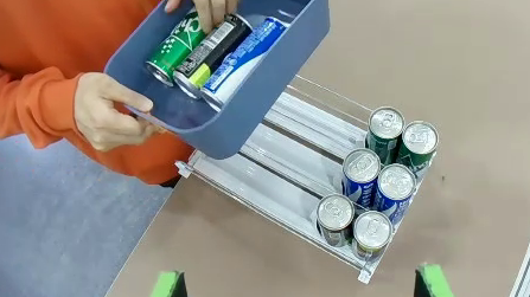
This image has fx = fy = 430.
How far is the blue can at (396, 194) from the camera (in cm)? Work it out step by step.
Physical size ≈ 4.7 cm
Edge pixels: (377, 186), (409, 199)
Apparent size = √((409 - 377)² + (199 - 186)²) = 35 px
Depth = focal length × physical size / apparent size = 430 × 4.7 / 35 = 57.7 cm
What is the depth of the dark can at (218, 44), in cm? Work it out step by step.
Physical size ≈ 12.0 cm
Edge pixels: (182, 88), (241, 17)
Apparent size = √((241 - 182)² + (88 - 17)²) = 92 px
Depth = focal length × physical size / apparent size = 430 × 12.0 / 92 = 56.1 cm
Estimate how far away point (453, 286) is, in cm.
62.5
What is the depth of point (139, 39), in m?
0.53
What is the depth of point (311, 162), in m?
0.73
